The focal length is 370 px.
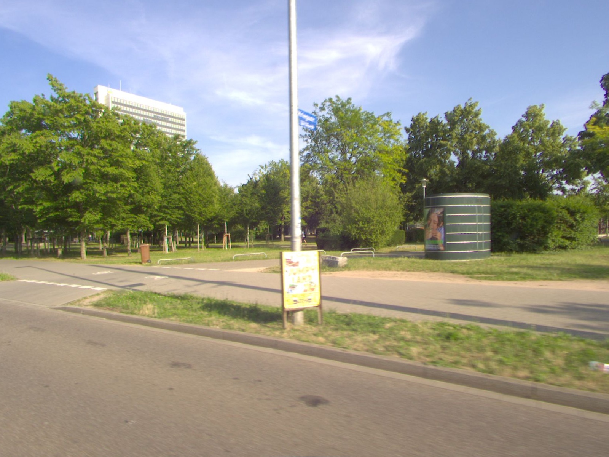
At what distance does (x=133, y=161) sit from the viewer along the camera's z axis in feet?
84.8

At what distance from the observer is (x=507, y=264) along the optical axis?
13428 mm

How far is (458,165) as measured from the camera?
41524 mm

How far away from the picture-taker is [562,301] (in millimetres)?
7115

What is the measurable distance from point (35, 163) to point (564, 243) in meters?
31.0

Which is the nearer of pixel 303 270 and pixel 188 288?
pixel 303 270

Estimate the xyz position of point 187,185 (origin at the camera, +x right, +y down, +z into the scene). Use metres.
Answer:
(-9.10, -3.21, 29.11)

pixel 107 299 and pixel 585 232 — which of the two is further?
pixel 585 232

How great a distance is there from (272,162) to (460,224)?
41.1 m

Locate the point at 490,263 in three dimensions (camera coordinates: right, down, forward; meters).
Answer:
(6.77, 1.22, 13.53)

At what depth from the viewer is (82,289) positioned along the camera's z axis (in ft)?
35.5

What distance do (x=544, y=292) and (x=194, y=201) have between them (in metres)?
25.1

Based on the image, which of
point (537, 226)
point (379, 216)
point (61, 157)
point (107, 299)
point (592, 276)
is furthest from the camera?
point (379, 216)

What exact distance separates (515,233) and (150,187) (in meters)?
21.2

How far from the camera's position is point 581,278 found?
988 cm

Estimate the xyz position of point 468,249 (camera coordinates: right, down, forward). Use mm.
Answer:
(6789, 836, 15382)

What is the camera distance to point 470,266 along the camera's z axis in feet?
42.2

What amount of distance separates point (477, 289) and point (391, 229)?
1655cm

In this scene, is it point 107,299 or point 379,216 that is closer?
point 107,299

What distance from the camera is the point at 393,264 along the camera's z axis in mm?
14266

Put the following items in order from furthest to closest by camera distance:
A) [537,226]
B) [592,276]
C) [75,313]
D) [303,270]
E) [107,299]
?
[537,226], [592,276], [107,299], [75,313], [303,270]

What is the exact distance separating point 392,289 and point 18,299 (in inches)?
380

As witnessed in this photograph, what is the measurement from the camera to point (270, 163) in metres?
53.0
